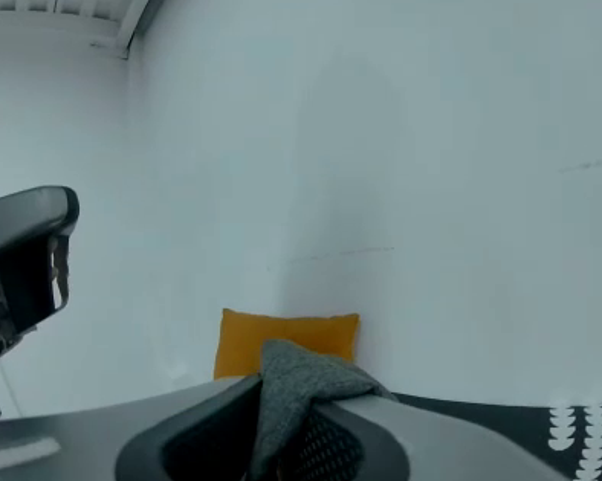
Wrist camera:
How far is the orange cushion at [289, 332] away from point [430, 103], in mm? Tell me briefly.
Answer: 496 millimetres
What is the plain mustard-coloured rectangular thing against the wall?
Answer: A cushion
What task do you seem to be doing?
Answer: Handling a grey cloth
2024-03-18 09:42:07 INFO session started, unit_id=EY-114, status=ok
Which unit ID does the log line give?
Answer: EY-114
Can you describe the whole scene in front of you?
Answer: I see a large, plain pale wall with a few faint marks on it, and a bit of white ceiling at the top left. Near the bottom, a mustard-orange cushion sits behind a grey cloth that is by my dark gripper. A dark strip with white scalloped shapes shows at the lower right.
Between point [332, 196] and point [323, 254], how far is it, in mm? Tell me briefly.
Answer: I get 119 millimetres.
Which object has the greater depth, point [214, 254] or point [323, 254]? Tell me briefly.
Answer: It would be point [214, 254].
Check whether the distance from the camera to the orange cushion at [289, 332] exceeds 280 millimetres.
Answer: Yes
